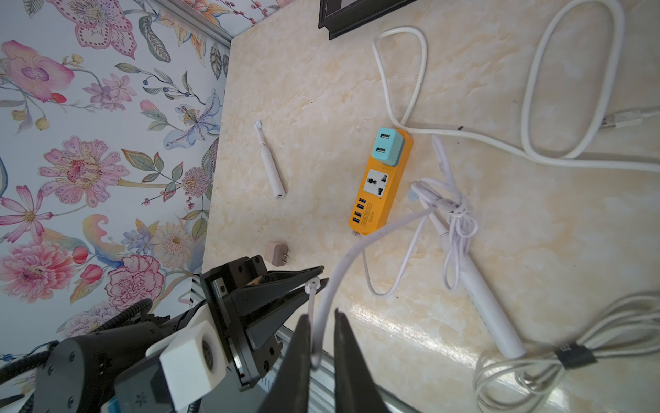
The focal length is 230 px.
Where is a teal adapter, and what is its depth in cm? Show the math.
Position in the image: (388, 145)
Opposite edges: (375, 142), (401, 150)
Size in pixels = sqrt((401 - 375)^2 + (150 - 142)^2) = 27 px
Real size: about 3.8 cm
Depth = focal length * real size / size in pixels = 230 * 3.8 / 27 = 32.4 cm
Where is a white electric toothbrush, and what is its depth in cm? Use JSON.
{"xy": [271, 169], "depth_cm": 52.7}
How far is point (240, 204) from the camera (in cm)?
63.0
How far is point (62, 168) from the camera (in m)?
0.523
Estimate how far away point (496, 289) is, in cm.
28.0
